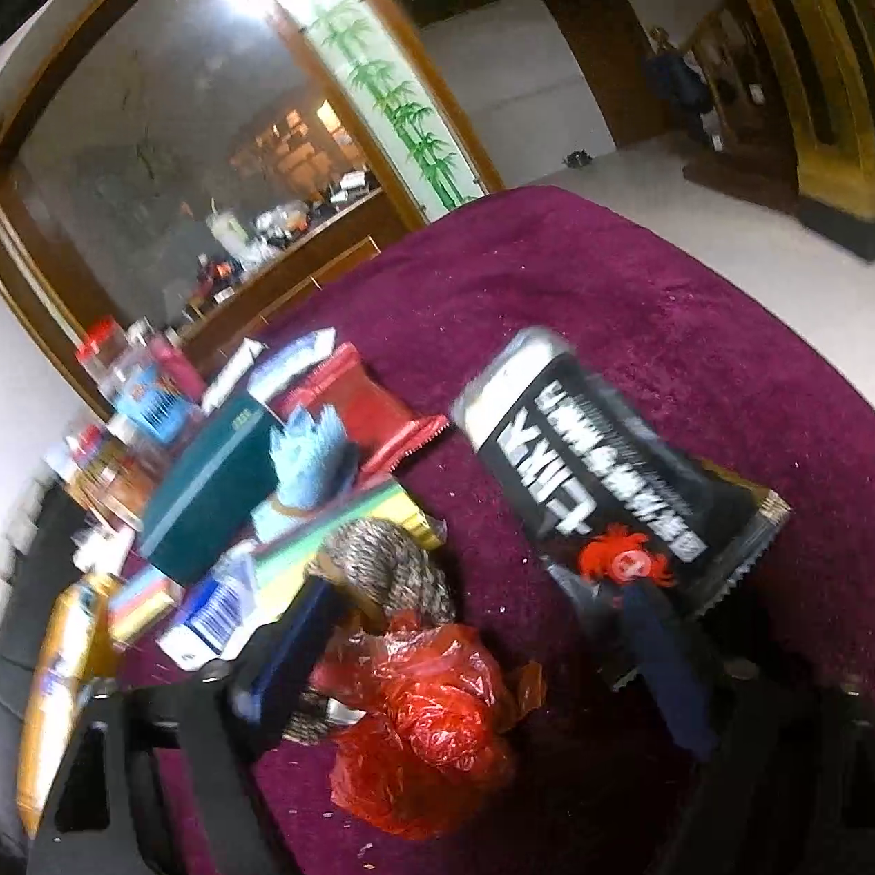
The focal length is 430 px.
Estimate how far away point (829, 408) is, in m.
0.12
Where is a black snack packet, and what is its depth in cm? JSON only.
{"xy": [609, 503], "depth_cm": 11.2}
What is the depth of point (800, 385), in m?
0.14
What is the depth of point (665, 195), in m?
2.09
